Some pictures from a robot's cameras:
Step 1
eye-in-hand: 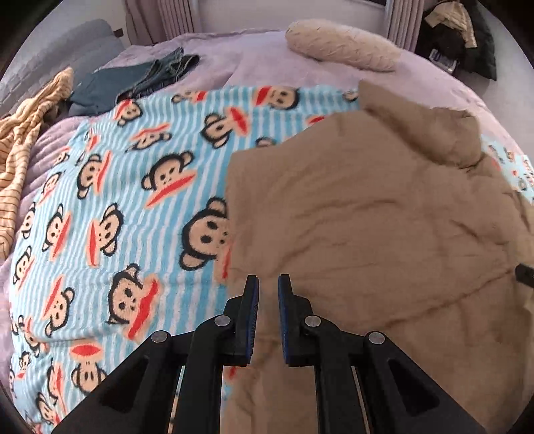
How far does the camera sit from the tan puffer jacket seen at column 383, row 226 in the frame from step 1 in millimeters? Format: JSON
{"result_mm": 146}
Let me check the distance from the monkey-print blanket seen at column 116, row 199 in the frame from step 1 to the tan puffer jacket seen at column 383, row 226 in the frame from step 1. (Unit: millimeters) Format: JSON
{"result_mm": 305}
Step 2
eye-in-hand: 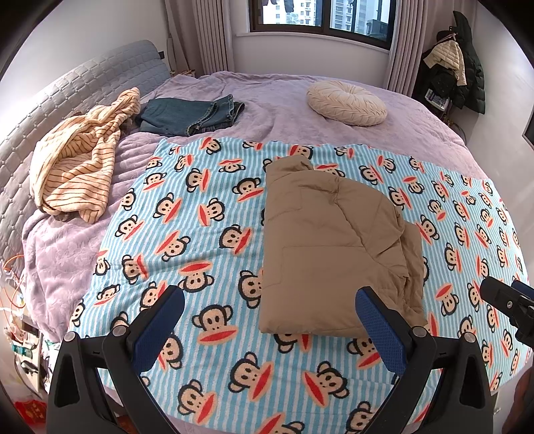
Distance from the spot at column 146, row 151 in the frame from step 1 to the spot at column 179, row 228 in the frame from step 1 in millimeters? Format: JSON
{"result_mm": 143}
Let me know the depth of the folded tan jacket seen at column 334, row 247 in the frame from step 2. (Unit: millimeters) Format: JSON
{"result_mm": 304}
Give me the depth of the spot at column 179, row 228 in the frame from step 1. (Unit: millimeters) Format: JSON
{"result_mm": 192}
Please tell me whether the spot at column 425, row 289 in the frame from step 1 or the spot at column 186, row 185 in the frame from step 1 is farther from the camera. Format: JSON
{"result": "spot at column 186, row 185 in the frame from step 1"}
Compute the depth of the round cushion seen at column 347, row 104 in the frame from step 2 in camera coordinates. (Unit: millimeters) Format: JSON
{"result_mm": 658}
